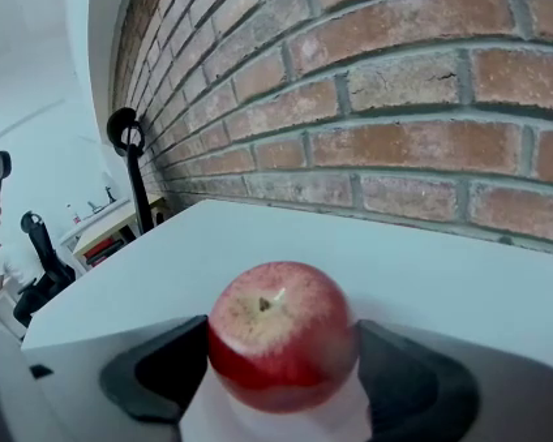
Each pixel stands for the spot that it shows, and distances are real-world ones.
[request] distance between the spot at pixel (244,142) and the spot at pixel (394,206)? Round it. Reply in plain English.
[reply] About 27 cm apart.
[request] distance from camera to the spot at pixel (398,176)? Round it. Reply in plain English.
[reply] Its depth is about 19 cm.
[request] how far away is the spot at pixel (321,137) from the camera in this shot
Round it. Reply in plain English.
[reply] Approximately 24 cm.
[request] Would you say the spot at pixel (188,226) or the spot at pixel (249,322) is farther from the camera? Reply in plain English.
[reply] The spot at pixel (188,226), I'd say.
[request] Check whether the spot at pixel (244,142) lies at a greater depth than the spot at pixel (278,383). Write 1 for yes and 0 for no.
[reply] 1
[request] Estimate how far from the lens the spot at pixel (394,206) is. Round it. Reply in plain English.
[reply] 21 cm or so.
